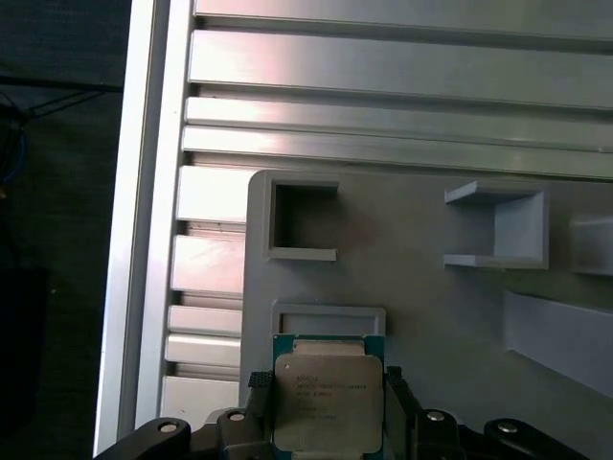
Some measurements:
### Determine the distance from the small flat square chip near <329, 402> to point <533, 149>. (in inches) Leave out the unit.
7.0

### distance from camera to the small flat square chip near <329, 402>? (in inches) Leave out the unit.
5.7

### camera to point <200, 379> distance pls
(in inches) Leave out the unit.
8.4

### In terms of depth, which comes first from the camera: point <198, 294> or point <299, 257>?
point <299, 257>

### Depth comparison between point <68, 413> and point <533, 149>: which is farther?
point <68, 413>

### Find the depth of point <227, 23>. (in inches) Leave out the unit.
8.8

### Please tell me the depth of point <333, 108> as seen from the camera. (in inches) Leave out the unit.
8.6

